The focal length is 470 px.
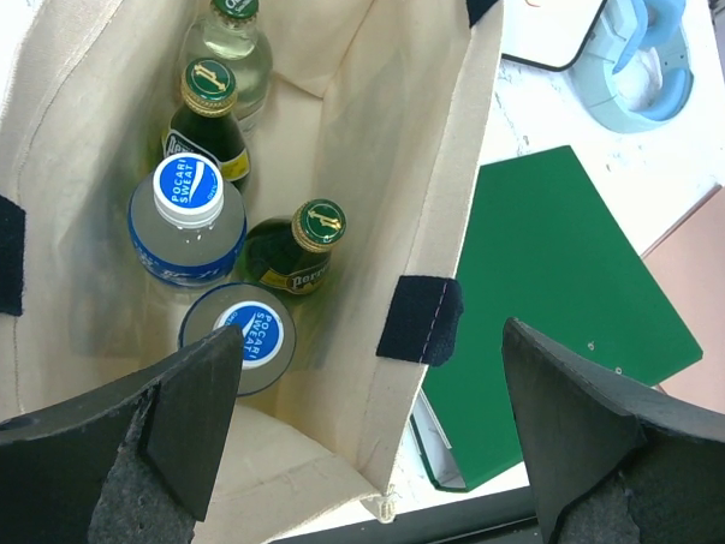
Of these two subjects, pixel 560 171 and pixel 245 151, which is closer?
pixel 245 151

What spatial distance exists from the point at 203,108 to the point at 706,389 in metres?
0.63

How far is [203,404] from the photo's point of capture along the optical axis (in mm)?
116

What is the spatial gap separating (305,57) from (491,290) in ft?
0.88

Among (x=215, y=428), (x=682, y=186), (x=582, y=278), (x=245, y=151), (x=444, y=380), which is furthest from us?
(x=682, y=186)

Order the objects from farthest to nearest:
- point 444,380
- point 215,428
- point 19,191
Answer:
point 444,380
point 19,191
point 215,428

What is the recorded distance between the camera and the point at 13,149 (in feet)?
0.55

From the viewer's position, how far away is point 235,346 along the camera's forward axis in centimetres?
14.3

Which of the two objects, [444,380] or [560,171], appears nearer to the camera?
[444,380]

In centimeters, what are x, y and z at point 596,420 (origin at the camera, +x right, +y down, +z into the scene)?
(4.3, 2.7, 8.4)

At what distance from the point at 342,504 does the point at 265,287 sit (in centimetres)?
18.7

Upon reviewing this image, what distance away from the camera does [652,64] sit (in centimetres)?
66.0

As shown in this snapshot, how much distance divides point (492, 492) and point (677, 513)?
0.45m

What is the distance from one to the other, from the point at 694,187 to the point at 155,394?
0.77 m

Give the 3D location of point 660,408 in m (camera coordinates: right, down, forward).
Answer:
(0.052, 0.024, 0.079)

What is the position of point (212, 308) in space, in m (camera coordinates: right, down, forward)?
(-0.076, 0.018, 0.241)

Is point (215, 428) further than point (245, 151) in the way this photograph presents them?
No

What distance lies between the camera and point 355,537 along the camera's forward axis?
413 mm

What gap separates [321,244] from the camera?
255mm

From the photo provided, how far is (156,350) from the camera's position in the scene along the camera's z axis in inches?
14.65

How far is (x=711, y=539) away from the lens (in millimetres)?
59

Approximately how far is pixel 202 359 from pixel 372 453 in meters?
0.10

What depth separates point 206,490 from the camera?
0.12 metres
